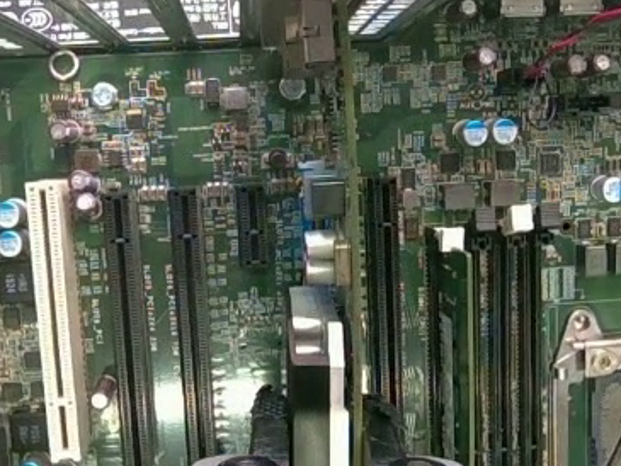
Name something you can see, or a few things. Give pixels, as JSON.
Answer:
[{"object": "gpu", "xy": [317, 373]}]

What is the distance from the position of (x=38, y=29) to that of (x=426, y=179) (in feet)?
0.403

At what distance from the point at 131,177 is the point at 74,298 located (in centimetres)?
4.2

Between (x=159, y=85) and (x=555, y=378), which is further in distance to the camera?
(x=555, y=378)

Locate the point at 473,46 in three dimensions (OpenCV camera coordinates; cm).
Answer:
(5.2, -5.9, 21.2)

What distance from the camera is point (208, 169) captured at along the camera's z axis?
21.0 centimetres

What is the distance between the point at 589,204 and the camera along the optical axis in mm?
223

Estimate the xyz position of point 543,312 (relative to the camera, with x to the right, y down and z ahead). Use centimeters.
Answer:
(7.7, 2.6, 22.6)

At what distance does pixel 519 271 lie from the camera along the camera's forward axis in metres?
0.221

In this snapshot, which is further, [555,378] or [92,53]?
[555,378]

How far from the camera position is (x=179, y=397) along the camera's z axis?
21.7cm

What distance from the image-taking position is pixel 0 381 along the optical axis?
210mm

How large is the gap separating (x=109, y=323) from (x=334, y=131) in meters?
0.094

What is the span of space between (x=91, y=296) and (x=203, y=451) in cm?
6.2

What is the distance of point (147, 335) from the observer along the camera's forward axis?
0.702 feet

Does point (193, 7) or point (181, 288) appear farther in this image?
point (181, 288)

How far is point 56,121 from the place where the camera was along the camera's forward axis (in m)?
0.204

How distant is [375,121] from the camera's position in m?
0.213
